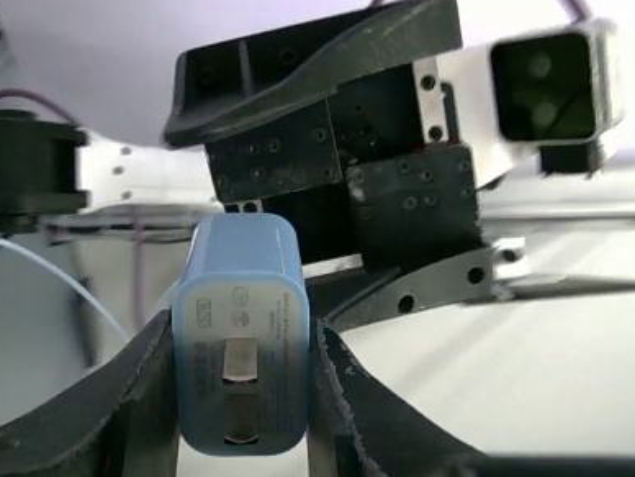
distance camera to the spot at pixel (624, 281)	90.1 cm
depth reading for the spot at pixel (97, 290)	99.2 cm
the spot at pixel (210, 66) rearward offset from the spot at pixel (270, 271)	10.5 cm
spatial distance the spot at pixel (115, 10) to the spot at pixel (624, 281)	74.0 cm
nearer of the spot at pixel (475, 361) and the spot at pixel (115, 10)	the spot at pixel (115, 10)
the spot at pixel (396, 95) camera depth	26.0 cm
